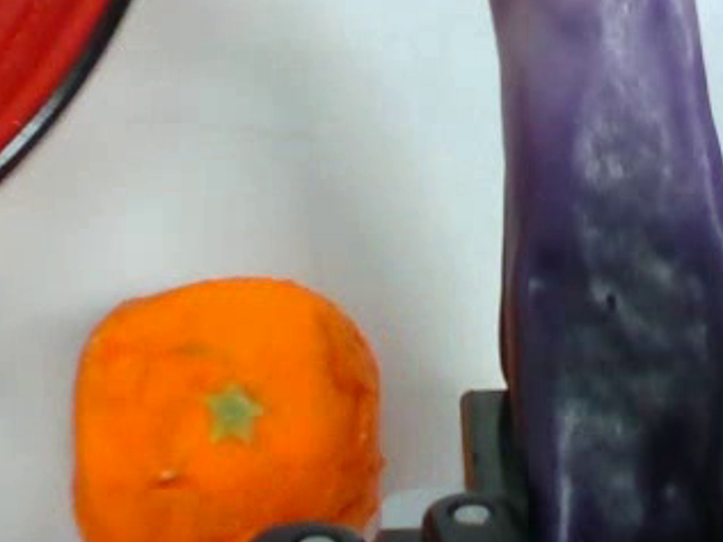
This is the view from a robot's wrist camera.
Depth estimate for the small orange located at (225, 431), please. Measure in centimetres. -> about 22.4 cm
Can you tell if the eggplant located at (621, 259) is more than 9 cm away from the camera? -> yep
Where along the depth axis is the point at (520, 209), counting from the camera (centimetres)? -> about 17.1 cm
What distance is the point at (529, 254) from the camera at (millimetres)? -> about 169 mm
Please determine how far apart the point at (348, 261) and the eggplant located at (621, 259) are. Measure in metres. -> about 0.120 m
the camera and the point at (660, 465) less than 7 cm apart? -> nope
